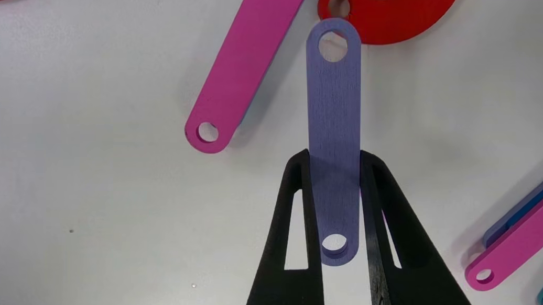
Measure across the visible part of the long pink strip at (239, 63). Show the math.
Physical size ≈ 2.1 cm
Opposite edges: (218, 52), (264, 76)
Size in pixels = sqrt((264 - 218)^2 + (76 - 52)^2) = 52 px
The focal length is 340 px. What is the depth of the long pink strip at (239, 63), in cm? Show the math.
Depth = focal length * physical size / size in pixels = 340 * 2.1 / 52 = 13.7 cm
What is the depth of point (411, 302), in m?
0.071
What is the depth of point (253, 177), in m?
0.168
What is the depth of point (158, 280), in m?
0.188
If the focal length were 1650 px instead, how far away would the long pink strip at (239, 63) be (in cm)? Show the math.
Depth = focal length * physical size / size in pixels = 1650 * 2.1 / 52 = 66.6 cm
